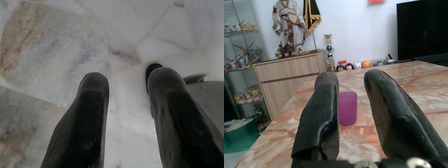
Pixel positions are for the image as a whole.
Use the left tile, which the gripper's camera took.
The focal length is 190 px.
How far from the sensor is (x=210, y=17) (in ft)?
2.01

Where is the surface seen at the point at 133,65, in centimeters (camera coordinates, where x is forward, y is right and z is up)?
(65.0, 7.2, 6.3)

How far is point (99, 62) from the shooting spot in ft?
2.16

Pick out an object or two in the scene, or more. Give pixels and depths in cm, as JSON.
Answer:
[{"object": "pale floor tiles", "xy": [56, 53], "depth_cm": 66.6}]

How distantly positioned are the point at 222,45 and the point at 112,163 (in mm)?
554

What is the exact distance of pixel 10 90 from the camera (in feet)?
2.30

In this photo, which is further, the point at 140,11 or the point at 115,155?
the point at 115,155

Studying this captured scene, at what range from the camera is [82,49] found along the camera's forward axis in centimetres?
65.7

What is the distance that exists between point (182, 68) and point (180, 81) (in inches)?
23.18

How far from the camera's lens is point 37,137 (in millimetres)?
717

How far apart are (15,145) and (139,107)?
0.48 meters

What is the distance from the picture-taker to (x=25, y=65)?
0.68 m

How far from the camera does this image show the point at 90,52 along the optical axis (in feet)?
2.15

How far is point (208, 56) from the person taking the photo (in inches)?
24.75

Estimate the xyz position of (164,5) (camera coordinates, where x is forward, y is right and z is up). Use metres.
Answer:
(0.617, 0.172, 0.258)

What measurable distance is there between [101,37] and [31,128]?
414mm

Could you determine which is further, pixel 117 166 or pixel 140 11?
pixel 117 166
